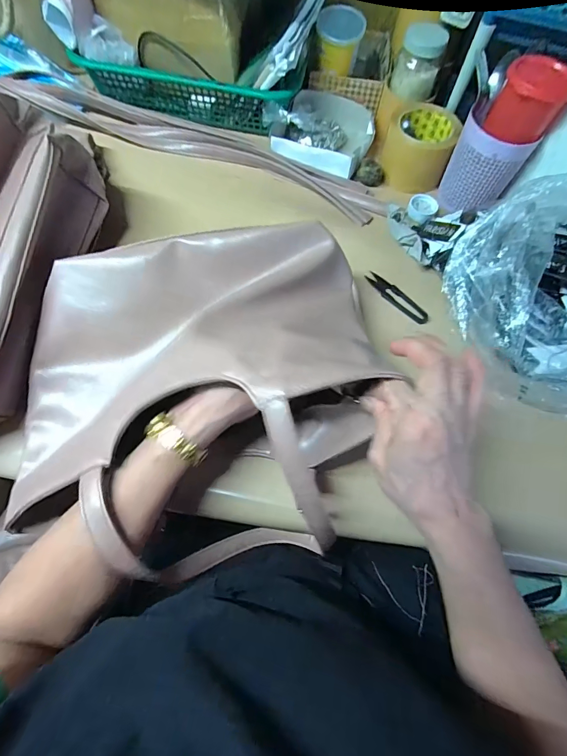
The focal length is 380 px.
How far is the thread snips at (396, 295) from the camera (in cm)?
50.2
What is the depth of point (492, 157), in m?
0.484
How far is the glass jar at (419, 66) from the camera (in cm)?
55.9
